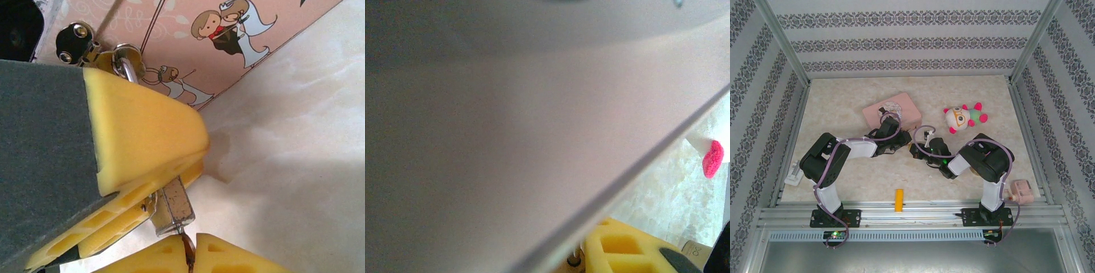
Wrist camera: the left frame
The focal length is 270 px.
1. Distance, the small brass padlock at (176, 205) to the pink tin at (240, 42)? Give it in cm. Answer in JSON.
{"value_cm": 7.6}
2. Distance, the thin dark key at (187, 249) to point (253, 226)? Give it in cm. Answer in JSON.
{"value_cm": 4.0}
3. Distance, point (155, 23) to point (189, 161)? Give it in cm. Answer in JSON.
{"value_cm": 5.7}
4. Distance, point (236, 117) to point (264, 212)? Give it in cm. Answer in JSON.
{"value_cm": 4.9}
